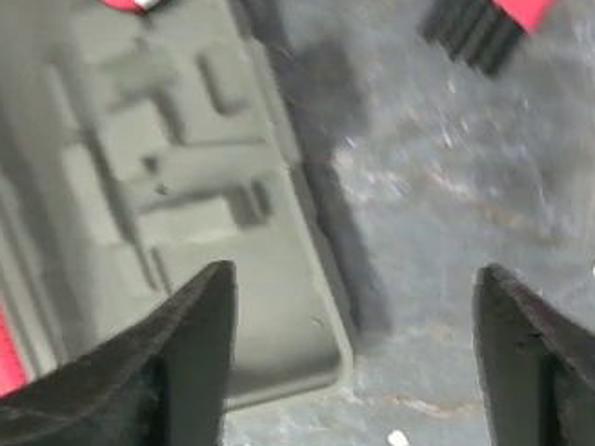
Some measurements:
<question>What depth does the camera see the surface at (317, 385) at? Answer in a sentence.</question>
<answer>The camera is 263 mm from the surface at (317, 385).</answer>
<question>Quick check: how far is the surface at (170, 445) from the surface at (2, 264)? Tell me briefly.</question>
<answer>Straight line: 214 mm.</answer>
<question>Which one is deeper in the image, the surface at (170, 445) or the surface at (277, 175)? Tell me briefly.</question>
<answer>Probably the surface at (277, 175).</answer>
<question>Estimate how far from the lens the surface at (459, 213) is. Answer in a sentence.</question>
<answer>I'd estimate 252 mm.</answer>
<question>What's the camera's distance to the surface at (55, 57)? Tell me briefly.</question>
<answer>Close to 290 mm.</answer>
